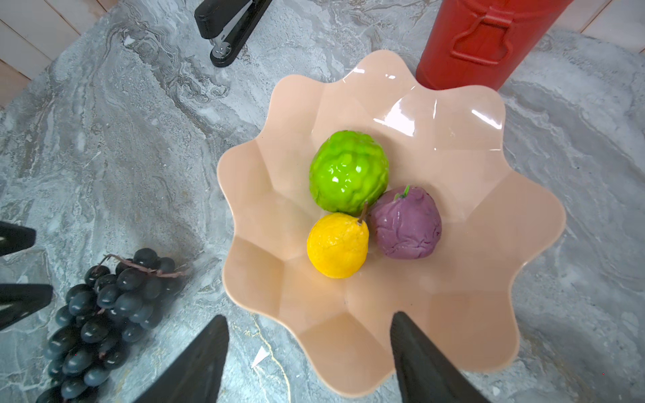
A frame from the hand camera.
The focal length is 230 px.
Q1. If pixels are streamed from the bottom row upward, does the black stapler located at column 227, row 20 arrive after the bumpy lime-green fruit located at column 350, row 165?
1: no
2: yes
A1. 2

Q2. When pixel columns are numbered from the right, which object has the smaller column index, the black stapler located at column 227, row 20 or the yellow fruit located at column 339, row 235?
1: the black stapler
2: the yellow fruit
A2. 2

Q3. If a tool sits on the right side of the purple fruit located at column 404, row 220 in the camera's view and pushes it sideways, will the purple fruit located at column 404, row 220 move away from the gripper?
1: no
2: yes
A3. 1

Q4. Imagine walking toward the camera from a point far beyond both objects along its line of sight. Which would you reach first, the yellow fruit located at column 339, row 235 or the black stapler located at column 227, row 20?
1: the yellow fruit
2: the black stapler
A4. 2

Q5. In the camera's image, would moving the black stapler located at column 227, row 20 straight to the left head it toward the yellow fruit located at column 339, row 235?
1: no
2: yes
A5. 1

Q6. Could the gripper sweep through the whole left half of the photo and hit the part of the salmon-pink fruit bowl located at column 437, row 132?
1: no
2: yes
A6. 1

